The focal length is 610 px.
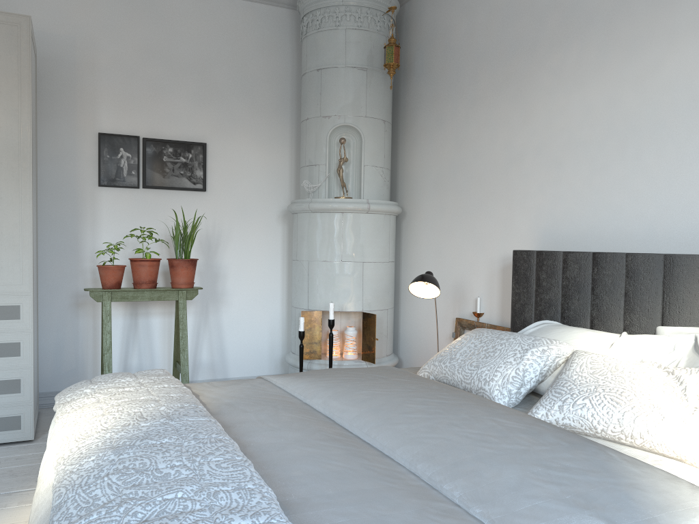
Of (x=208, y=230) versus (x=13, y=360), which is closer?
(x=13, y=360)

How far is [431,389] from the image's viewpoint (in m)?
1.88

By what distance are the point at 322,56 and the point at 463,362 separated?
2471 millimetres

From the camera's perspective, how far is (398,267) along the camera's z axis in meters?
4.33

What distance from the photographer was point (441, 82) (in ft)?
12.6

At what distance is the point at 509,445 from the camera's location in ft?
4.65

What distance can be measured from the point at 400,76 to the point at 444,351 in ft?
8.57

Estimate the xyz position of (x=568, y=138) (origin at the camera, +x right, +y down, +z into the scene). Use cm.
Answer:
(104, -63, 286)

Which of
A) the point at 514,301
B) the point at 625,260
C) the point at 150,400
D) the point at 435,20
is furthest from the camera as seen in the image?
the point at 435,20

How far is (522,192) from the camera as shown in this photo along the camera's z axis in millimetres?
3152

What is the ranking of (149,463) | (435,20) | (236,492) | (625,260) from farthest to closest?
1. (435,20)
2. (625,260)
3. (149,463)
4. (236,492)

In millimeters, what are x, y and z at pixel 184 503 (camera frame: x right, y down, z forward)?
(-291, 407, 1070)

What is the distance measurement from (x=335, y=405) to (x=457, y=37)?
8.87 feet

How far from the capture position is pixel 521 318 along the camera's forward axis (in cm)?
292

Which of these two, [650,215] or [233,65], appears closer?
[650,215]

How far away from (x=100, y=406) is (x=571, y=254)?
6.43ft

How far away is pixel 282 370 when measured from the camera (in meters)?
4.49

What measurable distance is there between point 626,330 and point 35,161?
10.8ft

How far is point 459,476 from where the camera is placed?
128 cm

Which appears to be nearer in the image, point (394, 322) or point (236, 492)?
point (236, 492)

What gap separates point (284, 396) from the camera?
204 centimetres

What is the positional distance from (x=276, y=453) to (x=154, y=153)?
3.06 m

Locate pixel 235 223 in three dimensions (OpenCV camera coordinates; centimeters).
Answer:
(-80, -35, 429)
